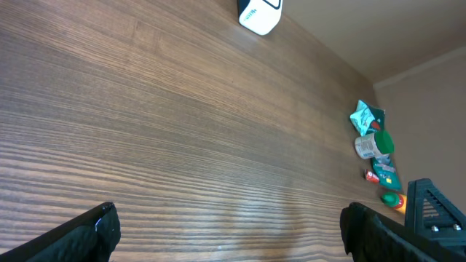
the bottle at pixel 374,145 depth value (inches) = 25.7
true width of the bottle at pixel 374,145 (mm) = 65
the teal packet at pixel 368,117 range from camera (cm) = 76.0
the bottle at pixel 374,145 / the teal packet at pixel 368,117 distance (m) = 0.143
